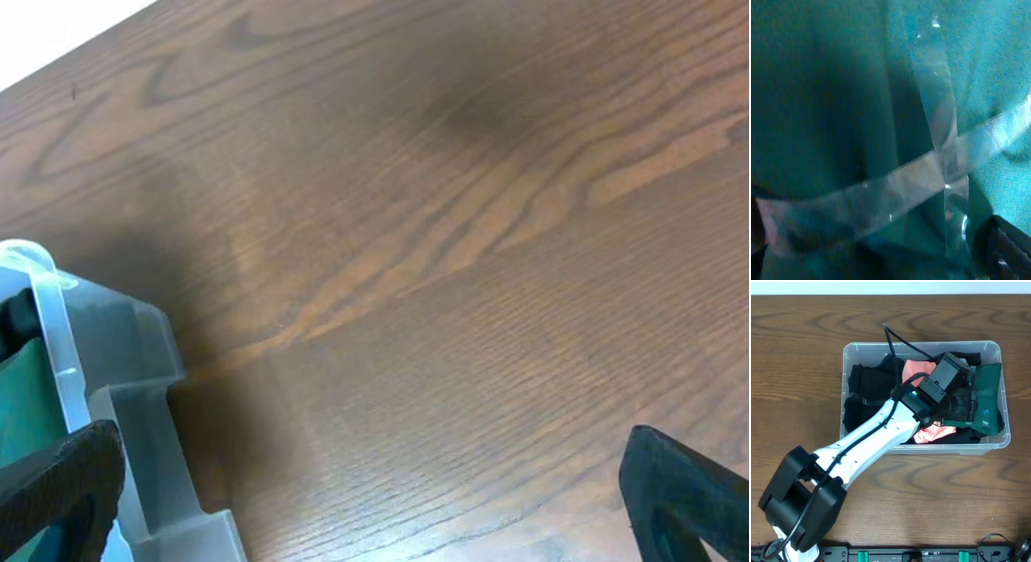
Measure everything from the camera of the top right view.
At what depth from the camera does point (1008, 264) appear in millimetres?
78

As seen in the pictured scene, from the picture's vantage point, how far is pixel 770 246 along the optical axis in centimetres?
6.9

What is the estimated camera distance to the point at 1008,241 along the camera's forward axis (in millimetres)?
76

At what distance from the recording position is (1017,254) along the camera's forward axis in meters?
0.071

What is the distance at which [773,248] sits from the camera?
2.72 inches

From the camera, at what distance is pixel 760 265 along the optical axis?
0.061 m
